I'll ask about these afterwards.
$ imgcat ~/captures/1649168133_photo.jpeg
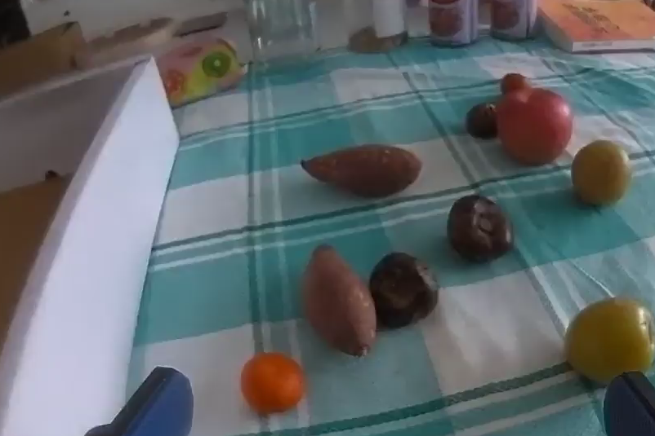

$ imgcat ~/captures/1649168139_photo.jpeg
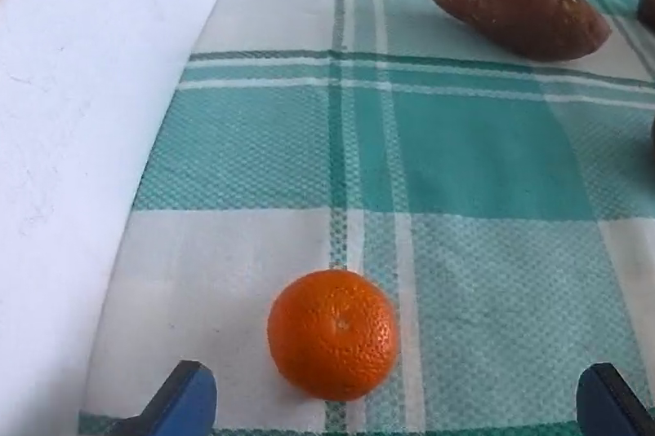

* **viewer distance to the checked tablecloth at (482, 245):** 6.7 in.
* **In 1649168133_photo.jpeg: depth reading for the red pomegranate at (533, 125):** 15.2 in.
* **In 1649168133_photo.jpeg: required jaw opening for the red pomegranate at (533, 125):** 2.7 in.
